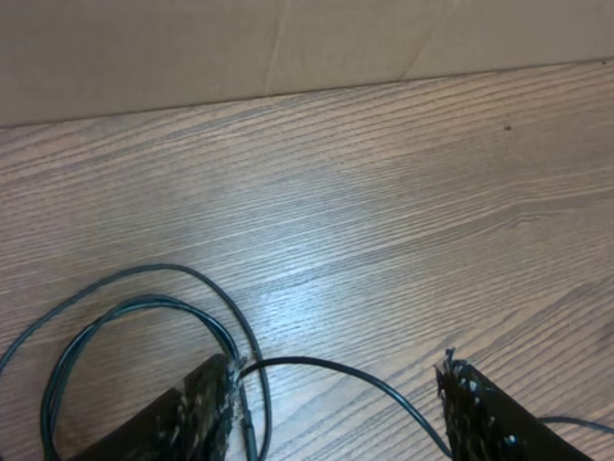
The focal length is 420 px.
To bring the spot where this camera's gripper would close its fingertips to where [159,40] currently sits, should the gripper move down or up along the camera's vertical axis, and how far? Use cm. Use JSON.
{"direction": "up", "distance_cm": 16.1}

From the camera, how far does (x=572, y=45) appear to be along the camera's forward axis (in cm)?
44.2

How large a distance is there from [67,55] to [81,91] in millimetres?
42

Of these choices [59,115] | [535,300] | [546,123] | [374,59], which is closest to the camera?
[59,115]

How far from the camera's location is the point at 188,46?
0.988 feet

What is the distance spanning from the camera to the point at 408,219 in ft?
1.29

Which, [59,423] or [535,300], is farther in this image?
[535,300]

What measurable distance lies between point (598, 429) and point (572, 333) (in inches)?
3.74

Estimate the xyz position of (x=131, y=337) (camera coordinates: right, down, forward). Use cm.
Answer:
(-13.1, 8.0, 32.3)

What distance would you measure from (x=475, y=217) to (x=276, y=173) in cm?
20.3

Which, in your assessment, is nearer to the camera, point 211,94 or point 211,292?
point 211,292

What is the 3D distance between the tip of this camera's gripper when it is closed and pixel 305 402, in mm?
264

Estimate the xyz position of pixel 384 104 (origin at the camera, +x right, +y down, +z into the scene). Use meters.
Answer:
(0.079, -0.127, 0.414)

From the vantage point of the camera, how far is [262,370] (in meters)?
0.33

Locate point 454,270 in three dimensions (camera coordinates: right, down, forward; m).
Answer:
(0.143, 0.039, 0.390)

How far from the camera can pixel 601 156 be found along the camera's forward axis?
0.46m

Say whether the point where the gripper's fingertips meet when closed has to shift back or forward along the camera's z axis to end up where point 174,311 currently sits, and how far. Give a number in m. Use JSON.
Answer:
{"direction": "forward", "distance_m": 0.238}

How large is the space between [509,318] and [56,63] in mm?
425

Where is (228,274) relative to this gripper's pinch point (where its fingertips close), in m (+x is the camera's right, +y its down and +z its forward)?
(-0.071, 0.002, 0.253)

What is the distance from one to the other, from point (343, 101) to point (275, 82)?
2.84 inches

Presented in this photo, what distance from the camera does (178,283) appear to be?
0.34m

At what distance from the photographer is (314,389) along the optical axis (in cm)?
34.0

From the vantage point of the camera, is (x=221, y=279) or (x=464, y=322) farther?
(x=464, y=322)

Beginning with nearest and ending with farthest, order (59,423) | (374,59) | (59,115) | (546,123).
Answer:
(59,423), (59,115), (374,59), (546,123)

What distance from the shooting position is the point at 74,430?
0.994 feet

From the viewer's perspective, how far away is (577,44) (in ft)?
1.45

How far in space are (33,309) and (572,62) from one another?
0.61 meters
